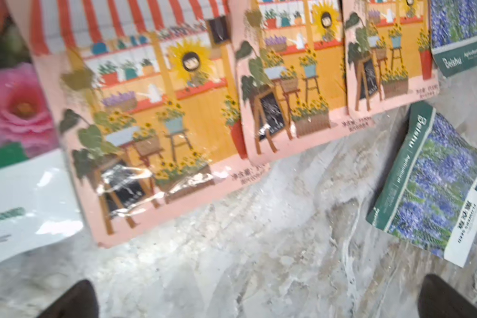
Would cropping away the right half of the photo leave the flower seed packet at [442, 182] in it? no
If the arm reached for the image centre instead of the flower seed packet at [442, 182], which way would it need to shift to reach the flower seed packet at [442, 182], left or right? right
